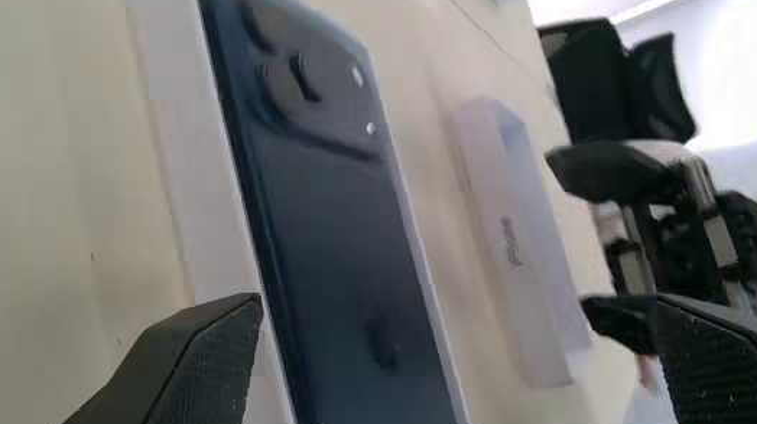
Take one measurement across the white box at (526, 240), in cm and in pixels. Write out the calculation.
Actual span ≈ 18.7 cm
Opposite edges: (484, 97), (568, 384)
Span in the image = √((568 − 484)² + (384 − 97)²) = 299 px
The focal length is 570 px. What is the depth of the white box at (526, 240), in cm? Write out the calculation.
Depth = focal length × actual span / span in the image = 570 × 18.7 / 299 = 35.6 cm
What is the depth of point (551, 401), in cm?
37.0
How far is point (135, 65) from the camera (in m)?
0.14
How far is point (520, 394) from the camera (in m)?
0.32
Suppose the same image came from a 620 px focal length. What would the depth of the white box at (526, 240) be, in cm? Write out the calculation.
Depth = focal length × actual span / span in the image = 620 × 18.7 / 299 = 38.8 cm
